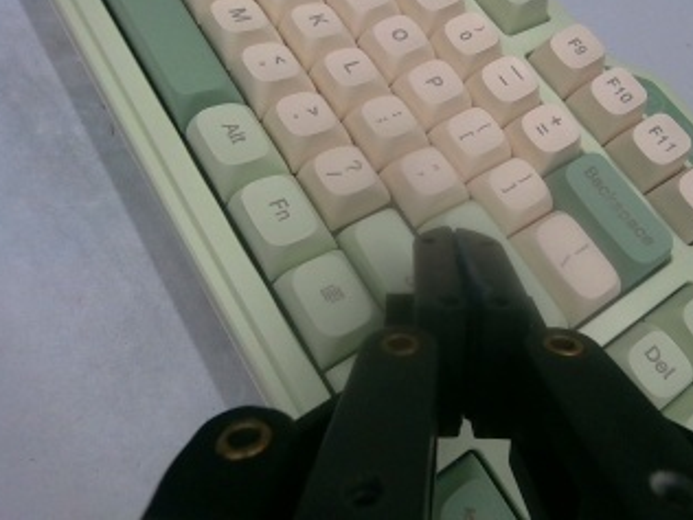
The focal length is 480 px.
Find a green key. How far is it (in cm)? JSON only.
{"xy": [593, 194], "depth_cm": 12.5}
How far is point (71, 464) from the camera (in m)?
0.103
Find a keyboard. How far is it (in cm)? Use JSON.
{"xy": [345, 121], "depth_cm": 12.7}
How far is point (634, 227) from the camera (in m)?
0.123
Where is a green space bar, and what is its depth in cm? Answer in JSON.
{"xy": [174, 53], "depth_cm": 12.2}
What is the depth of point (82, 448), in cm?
10.5
